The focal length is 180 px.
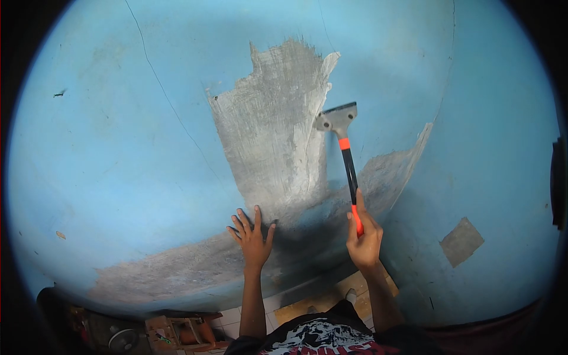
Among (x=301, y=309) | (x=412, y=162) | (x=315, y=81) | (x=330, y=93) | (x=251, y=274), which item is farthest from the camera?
(x=301, y=309)

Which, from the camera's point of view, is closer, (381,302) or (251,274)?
(381,302)

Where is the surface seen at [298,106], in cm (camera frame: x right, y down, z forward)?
(2.0, -14.3, 31.6)

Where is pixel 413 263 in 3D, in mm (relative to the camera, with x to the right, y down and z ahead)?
(955, 612, 1040)

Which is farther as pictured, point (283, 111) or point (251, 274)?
point (251, 274)

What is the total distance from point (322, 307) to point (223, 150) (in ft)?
4.86

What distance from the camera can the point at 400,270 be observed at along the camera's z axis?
4.009ft

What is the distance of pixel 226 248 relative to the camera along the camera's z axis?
1.904 ft

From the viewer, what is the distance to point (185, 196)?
1.159 feet

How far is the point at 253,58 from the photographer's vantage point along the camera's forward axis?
22.2cm

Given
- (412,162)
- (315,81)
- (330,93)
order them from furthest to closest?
(412,162)
(330,93)
(315,81)

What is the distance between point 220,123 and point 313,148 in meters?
0.22

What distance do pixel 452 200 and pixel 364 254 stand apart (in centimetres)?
70.8

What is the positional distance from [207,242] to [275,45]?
21.65 inches

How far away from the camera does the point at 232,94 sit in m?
0.25

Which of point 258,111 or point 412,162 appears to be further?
point 412,162

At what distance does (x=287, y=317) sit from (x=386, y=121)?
150.9cm

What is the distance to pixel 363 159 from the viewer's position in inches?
21.12

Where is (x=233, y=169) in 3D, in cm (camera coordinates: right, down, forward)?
(-11.2, -2.9, 36.4)

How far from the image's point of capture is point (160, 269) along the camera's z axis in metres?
0.53

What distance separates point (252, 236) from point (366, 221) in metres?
0.31

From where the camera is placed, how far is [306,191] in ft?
1.73

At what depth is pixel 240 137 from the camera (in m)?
0.32
